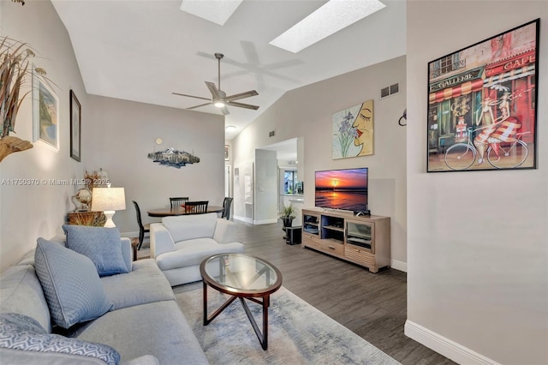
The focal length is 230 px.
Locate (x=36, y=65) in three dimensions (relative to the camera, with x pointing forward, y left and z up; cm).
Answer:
(209, 212, 104)

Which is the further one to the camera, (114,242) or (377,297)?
(377,297)

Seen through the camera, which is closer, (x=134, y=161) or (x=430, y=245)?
(x=430, y=245)

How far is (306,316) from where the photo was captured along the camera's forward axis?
2.26 m

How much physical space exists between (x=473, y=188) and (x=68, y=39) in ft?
15.9

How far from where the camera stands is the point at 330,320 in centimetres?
220

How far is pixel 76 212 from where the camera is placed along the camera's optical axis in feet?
10.4

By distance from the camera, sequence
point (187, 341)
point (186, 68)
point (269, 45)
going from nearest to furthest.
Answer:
point (187, 341) → point (269, 45) → point (186, 68)

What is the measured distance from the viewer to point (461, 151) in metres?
1.65

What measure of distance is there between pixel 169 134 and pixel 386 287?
554 cm

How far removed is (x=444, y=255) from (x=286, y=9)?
9.37 ft

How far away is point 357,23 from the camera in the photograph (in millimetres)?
2797

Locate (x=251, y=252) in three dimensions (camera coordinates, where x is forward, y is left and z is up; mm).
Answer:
(4449, 430, -1324)

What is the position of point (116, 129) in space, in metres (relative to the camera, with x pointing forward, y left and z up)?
(5.28, 3.53, 1.18)

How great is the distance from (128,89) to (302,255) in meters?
4.83

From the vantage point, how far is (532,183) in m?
1.36

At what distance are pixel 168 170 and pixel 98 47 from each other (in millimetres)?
2877

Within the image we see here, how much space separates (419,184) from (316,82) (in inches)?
142

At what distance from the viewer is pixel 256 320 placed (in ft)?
7.14

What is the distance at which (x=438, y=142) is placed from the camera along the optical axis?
1.76 meters

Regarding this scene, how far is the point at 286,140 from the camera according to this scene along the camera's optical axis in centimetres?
584

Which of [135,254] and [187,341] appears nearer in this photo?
[187,341]

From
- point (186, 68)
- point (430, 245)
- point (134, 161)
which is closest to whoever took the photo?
point (430, 245)
